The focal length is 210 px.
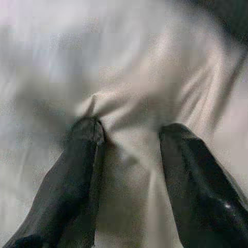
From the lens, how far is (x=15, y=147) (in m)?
0.081

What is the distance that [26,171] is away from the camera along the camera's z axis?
8.3cm

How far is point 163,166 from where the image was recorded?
9.6 centimetres

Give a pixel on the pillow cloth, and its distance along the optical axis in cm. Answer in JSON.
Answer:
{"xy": [130, 77], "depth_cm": 9.3}

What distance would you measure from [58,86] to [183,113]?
59 millimetres

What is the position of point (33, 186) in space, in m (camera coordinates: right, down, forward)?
(-0.037, 0.025, 0.084)

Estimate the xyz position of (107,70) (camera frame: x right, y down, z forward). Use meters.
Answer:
(-0.008, -0.024, 0.094)

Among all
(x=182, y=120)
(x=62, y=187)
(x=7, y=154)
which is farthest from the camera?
(x=182, y=120)

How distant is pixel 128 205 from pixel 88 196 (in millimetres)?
38

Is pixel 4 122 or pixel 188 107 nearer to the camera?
pixel 4 122

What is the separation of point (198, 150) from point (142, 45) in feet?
0.169

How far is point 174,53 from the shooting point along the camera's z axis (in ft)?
0.333

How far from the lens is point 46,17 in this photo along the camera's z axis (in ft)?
0.276

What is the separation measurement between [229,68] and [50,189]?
0.097 meters

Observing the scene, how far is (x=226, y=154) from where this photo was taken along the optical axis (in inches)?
4.06

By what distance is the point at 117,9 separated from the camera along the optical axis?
0.302 feet

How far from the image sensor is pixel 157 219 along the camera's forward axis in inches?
3.63
